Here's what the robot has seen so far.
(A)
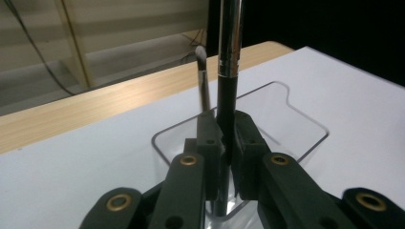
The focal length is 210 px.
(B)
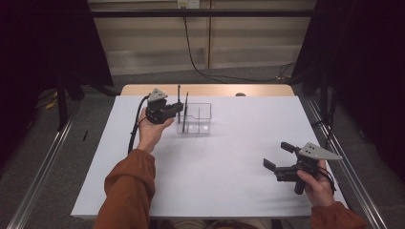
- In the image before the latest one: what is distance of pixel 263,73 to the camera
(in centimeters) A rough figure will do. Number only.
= 40
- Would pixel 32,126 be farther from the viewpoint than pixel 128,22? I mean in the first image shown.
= No.
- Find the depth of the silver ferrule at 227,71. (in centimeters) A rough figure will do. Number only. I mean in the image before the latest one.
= 8
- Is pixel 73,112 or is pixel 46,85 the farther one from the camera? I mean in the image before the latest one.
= pixel 46,85
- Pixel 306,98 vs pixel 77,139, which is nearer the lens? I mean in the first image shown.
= pixel 77,139
